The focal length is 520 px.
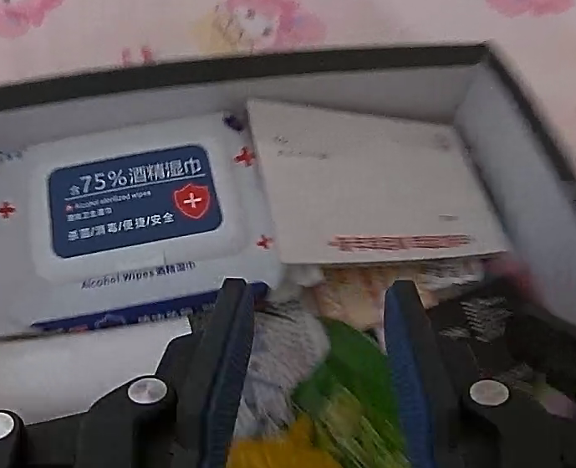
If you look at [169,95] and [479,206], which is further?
[479,206]

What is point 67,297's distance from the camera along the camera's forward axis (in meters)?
0.201

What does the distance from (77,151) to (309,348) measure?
0.141 m

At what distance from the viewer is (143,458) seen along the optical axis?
0.072 meters

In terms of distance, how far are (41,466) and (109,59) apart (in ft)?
1.021

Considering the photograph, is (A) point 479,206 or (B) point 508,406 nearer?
(B) point 508,406

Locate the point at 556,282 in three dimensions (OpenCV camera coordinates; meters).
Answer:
(0.147, 0.031, 0.256)

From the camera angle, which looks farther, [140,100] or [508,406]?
[140,100]

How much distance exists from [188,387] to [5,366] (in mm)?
130

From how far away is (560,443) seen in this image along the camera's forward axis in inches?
2.80

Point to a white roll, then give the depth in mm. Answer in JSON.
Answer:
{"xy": [51, 372], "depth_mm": 176}

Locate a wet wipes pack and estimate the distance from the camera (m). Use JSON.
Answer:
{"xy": [130, 204], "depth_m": 0.217}

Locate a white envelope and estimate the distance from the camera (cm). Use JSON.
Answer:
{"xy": [373, 187], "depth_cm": 25.4}

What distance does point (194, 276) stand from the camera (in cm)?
21.0

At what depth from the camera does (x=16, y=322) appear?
193 mm

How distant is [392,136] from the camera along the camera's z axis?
0.282 meters

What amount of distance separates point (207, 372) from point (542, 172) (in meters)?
0.226

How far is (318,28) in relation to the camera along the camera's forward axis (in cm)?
36.9

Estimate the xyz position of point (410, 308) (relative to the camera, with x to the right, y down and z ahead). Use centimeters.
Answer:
(2.6, 1.7, 10.9)

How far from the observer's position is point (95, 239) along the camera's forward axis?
210 mm
